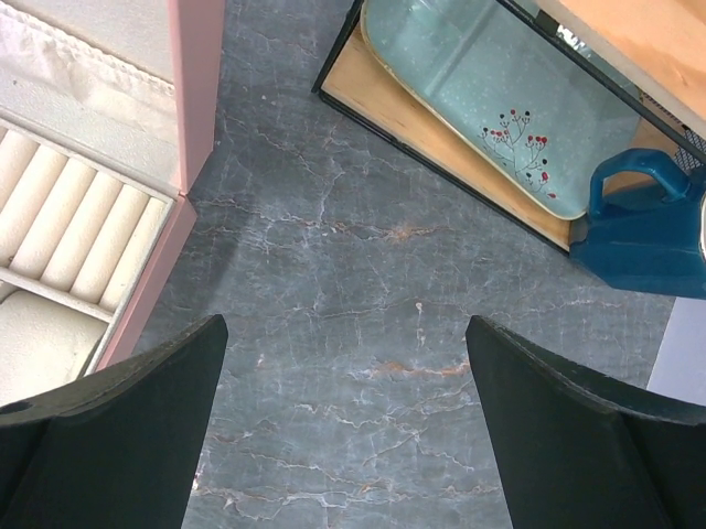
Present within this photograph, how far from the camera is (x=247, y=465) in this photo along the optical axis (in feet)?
0.95

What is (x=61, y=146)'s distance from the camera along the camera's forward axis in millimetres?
194

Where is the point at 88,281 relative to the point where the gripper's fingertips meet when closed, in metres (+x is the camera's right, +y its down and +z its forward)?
(-0.123, -0.013, 0.055)

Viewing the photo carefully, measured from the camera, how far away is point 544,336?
1.153 ft

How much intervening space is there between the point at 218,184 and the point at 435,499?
0.28 meters

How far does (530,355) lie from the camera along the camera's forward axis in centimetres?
10.4

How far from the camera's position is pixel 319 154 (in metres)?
0.30

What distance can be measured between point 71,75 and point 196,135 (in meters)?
0.06

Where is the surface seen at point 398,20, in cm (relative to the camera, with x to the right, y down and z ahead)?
(3.2, -16.6, 29.0)

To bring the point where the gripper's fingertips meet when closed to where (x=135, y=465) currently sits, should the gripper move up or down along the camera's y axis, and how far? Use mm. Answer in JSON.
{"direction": "down", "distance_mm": 20}

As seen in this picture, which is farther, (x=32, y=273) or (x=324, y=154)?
(x=324, y=154)

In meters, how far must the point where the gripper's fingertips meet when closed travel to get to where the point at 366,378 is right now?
0.17

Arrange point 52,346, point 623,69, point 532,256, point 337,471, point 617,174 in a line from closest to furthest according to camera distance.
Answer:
point 623,69 → point 52,346 → point 617,174 → point 337,471 → point 532,256

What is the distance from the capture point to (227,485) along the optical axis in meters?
0.28

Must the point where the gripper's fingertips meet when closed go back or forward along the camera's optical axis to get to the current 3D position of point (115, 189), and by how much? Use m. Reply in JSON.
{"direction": "forward", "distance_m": 0.060}

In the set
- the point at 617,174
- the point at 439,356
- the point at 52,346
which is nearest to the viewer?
the point at 52,346

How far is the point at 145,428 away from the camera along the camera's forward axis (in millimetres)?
92

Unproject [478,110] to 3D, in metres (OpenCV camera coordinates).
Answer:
(0.091, -0.111, 0.307)

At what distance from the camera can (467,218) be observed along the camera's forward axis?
33.4 centimetres

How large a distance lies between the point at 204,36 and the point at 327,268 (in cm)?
19.7

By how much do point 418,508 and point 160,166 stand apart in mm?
294

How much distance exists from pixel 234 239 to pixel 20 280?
0.12 meters

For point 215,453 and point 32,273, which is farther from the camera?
point 215,453

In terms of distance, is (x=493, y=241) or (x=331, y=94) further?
(x=493, y=241)

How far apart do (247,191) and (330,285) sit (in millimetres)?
86

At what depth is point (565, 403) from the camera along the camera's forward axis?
0.08m

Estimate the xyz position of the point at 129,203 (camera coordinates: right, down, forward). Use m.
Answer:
(-0.108, -0.031, 0.210)
